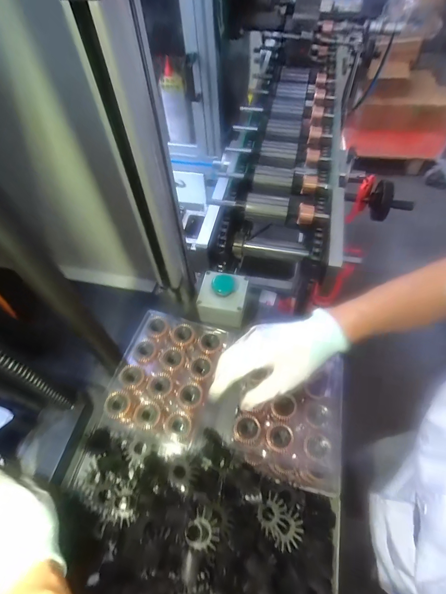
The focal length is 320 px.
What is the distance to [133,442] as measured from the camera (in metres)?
0.451

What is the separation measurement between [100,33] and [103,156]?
168 mm

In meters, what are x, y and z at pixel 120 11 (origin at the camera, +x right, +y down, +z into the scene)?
(-0.083, -0.231, 0.261)

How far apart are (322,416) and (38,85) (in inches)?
21.82

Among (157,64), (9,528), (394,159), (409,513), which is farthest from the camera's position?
(394,159)

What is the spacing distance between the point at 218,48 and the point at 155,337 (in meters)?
0.697

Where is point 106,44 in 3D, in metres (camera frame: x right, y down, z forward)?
(-0.092, -0.200, 0.254)

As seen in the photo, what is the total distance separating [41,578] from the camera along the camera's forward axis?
257mm

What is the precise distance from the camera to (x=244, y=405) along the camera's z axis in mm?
360

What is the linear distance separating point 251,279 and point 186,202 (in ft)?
1.417

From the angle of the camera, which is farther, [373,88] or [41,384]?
[373,88]

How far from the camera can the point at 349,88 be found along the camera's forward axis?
141.8 centimetres

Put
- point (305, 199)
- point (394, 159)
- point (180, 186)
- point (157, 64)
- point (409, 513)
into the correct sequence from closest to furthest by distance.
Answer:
1. point (409, 513)
2. point (305, 199)
3. point (157, 64)
4. point (180, 186)
5. point (394, 159)

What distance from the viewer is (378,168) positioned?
6.762 feet

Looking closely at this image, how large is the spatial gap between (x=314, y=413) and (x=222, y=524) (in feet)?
0.659

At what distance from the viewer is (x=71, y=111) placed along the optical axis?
1.192ft

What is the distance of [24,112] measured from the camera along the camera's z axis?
1.294 ft

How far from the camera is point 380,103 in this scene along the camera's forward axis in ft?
6.120

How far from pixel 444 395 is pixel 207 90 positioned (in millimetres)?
832

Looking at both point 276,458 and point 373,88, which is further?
point 373,88

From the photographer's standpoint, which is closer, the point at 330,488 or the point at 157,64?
the point at 330,488

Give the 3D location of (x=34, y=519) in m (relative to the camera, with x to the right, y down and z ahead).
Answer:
(-0.189, 0.224, 0.318)

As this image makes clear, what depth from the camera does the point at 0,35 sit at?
32.9 cm
